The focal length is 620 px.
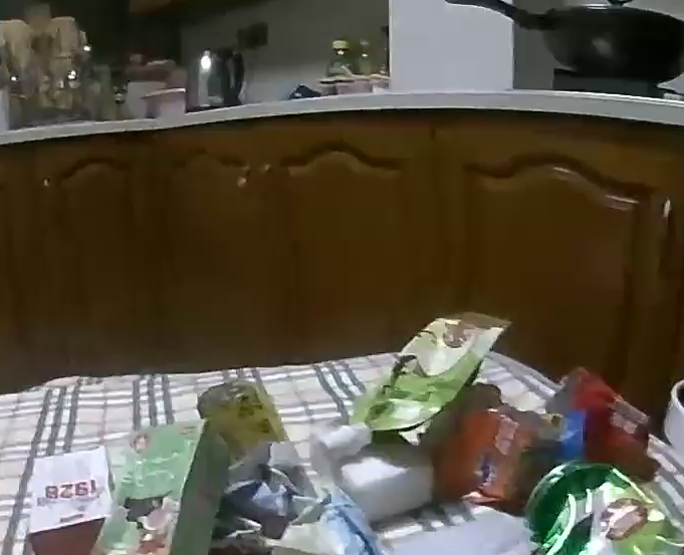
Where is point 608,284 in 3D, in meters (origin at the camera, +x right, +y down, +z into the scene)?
(0.394, -0.004, 0.871)

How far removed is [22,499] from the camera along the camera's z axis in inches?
13.53

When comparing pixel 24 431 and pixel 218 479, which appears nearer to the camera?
pixel 218 479

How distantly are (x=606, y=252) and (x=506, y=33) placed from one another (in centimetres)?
60.9

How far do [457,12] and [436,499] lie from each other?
122.0 centimetres

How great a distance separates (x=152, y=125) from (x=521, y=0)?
979mm

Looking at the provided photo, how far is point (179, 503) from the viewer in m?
0.26

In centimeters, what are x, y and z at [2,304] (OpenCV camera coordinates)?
(-82.6, 3.4, 137.1)

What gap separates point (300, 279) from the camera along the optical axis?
132.3 centimetres

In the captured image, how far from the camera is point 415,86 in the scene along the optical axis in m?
1.42

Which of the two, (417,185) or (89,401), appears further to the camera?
(417,185)

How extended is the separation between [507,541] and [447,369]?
15.5cm

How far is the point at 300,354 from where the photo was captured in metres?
1.36

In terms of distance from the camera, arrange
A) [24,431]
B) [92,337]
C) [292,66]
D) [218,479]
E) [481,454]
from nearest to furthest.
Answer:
[218,479], [481,454], [24,431], [92,337], [292,66]

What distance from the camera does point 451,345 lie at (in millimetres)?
389

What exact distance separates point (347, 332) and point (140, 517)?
1.00 meters

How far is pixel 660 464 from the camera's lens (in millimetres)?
373

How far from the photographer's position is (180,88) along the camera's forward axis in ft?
6.50

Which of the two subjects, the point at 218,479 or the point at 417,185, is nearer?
the point at 218,479

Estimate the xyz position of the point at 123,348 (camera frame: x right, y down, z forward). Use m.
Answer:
(-0.606, 0.184, 1.652)

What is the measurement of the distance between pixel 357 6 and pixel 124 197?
902mm

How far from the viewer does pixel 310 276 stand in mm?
1300

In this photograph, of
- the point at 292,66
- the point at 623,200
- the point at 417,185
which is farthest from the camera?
the point at 292,66
